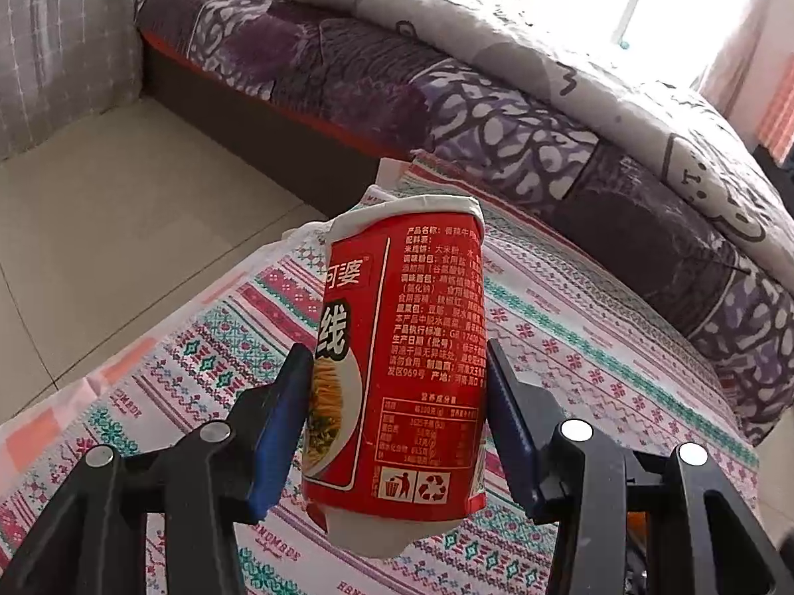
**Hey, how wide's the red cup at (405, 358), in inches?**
about 1.8 inches

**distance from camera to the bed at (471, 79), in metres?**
about 0.577 metres

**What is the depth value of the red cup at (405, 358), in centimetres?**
about 9.9 centimetres

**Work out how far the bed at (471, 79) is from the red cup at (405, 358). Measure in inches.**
about 22.5 inches

